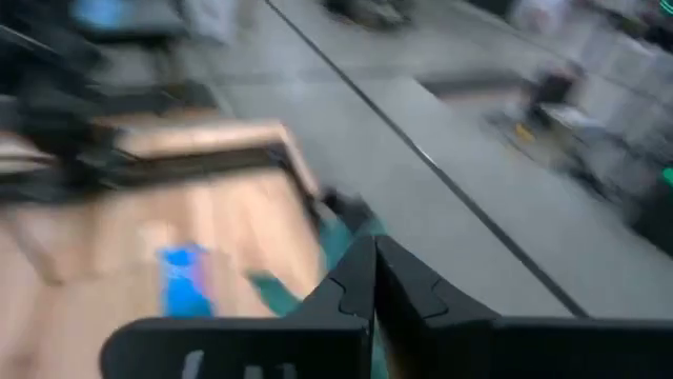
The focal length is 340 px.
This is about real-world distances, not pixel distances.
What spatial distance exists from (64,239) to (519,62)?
4.77 m

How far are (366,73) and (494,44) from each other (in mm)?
2172

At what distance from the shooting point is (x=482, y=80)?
142.71 inches

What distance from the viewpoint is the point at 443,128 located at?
2.86m

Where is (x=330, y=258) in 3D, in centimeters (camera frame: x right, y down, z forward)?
(-0.8, 6.8, 34.9)

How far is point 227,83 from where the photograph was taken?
2933mm

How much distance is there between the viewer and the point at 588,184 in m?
2.52

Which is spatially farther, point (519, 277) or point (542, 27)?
point (542, 27)

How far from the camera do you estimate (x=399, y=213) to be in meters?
2.02

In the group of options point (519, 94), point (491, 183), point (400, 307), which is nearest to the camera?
point (400, 307)

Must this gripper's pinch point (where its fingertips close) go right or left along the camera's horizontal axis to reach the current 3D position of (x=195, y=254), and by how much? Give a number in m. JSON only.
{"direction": "left", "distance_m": 0.151}

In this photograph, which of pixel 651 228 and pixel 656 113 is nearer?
pixel 651 228

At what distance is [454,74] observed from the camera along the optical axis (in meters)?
3.66

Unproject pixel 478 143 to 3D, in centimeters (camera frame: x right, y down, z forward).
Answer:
(113.7, -38.5, 275.6)

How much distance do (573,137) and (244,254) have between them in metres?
3.09

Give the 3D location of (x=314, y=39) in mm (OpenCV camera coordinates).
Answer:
(-283, -1812, 4062)

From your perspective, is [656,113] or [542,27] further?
[542,27]

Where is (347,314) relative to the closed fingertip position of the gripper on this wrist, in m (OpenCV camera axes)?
(-0.009, 0.003, -0.050)

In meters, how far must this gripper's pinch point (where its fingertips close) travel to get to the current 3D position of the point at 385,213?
1.92

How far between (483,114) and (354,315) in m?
3.47

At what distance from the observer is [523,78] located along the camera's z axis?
380.7 cm

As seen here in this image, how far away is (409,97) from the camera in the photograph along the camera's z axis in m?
3.22

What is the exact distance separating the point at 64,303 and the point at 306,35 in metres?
4.23

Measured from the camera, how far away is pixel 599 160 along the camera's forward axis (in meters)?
2.69

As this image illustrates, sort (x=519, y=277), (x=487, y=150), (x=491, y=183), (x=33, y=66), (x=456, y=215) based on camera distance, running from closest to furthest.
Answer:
(x=33, y=66)
(x=519, y=277)
(x=456, y=215)
(x=491, y=183)
(x=487, y=150)

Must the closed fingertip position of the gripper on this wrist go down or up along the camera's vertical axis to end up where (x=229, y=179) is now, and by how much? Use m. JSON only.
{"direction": "up", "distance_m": 0.042}

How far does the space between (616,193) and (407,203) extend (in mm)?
1634
